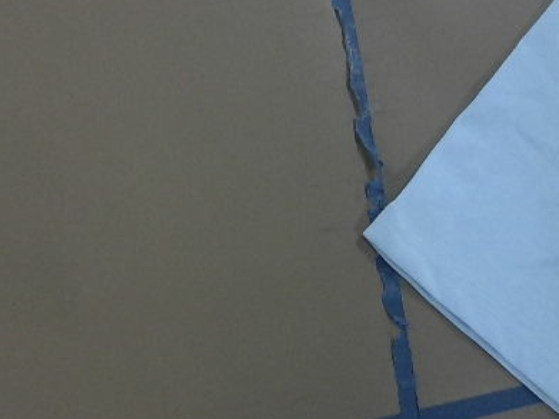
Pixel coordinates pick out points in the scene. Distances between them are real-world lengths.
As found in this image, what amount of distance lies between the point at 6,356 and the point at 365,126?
190 mm

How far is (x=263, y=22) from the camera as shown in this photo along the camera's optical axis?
324mm

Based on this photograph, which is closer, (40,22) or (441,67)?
(40,22)

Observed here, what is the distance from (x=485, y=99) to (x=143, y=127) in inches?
6.80

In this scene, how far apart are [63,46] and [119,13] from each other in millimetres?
30

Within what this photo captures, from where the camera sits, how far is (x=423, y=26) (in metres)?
0.340

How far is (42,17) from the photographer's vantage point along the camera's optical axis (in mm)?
305

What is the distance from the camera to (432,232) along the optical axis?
0.321m

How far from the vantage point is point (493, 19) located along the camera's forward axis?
348mm

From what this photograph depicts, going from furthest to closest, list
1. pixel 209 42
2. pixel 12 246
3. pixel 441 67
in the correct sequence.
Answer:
pixel 441 67 > pixel 209 42 > pixel 12 246

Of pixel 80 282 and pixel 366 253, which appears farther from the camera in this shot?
pixel 366 253

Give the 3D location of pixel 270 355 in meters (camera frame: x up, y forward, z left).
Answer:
(-0.066, 0.303, 0.004)

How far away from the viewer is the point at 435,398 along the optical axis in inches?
12.37

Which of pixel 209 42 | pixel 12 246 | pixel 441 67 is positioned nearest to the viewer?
pixel 12 246

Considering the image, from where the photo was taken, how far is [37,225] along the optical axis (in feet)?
0.959

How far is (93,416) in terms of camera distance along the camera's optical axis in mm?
286

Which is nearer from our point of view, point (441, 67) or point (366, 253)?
point (366, 253)

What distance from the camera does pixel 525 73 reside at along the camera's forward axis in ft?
1.134

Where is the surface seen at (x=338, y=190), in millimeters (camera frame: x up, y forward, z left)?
(9, 319, -28)

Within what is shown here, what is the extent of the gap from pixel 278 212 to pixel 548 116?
0.511 feet

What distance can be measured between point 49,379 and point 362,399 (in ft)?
0.448

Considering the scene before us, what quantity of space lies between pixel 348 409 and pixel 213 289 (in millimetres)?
82

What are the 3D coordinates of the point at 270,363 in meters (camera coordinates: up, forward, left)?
(-0.069, 0.302, 0.004)
